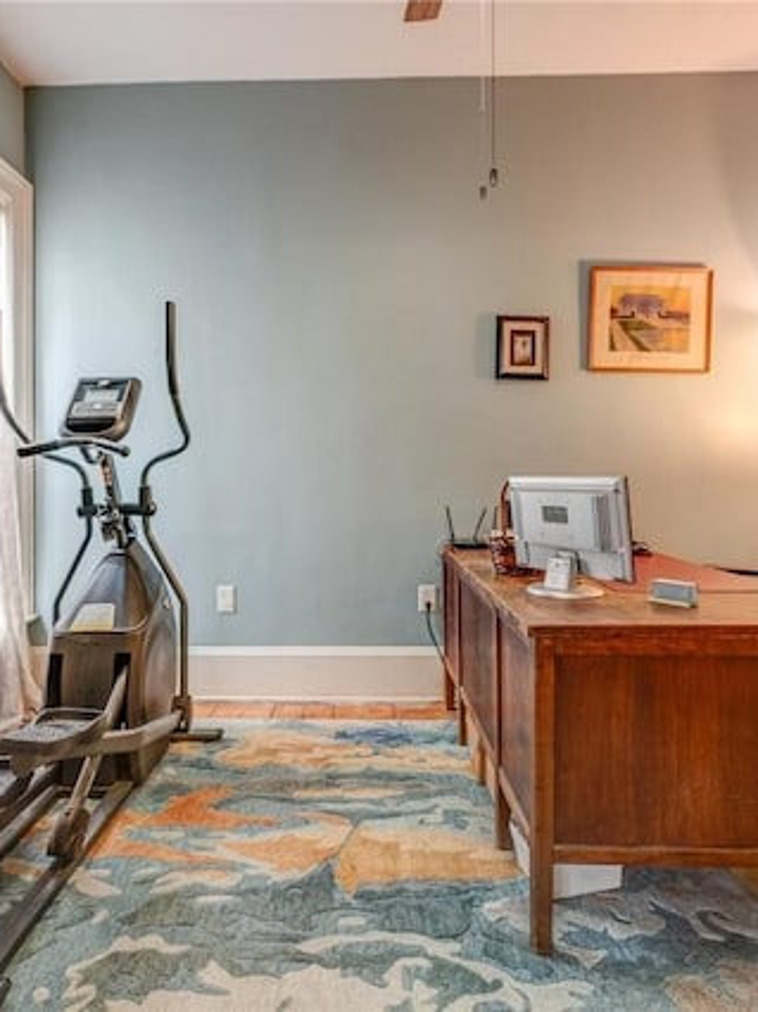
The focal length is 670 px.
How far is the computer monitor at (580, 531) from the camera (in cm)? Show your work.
Edges: (511, 528), (631, 528)
True span: about 30.3 cm
Span in the image = 631 - 511 = 120 px
Depth = focal length * true span / span in the image = 670 * 30.3 / 120 = 169.2 cm
